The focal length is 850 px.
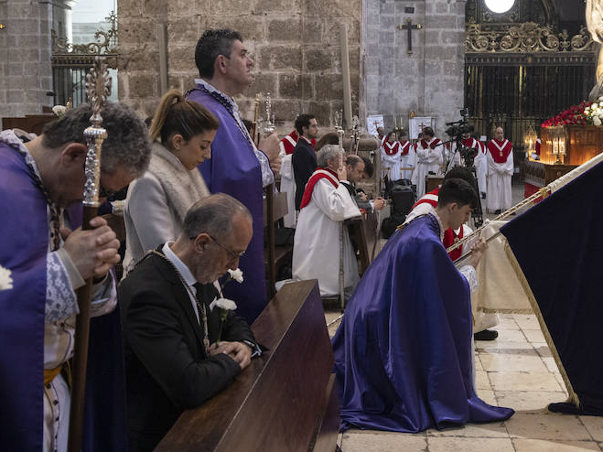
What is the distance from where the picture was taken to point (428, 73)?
18.2m

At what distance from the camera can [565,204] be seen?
4.55 m

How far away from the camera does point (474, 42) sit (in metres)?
20.5

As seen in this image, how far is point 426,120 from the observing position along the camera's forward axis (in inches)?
709

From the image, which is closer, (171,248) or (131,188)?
(171,248)

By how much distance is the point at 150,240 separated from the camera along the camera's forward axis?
347 cm

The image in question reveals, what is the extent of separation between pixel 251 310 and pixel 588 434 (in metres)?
1.92

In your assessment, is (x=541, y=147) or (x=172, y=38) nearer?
(x=172, y=38)

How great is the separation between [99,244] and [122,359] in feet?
1.82

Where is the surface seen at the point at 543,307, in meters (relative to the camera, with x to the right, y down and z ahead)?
(1.32, 0.44, 4.62)

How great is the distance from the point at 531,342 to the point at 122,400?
4550 millimetres

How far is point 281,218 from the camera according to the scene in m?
7.62

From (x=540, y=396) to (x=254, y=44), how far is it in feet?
14.0

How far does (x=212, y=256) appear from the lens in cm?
260

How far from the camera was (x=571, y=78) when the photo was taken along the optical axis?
19.9m

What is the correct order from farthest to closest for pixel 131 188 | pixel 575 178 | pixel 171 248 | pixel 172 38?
1. pixel 172 38
2. pixel 575 178
3. pixel 131 188
4. pixel 171 248

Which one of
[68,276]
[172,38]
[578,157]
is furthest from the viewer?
[578,157]

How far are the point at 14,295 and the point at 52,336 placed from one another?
25 centimetres

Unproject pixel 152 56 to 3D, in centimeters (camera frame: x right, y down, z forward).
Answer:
(-139, -159, 799)

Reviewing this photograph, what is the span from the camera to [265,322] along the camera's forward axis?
3.24 meters

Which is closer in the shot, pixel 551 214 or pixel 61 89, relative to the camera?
pixel 551 214

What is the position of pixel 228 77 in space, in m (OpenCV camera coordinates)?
(-0.35, -0.71, 4.04)

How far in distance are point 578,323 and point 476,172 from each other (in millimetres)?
10571
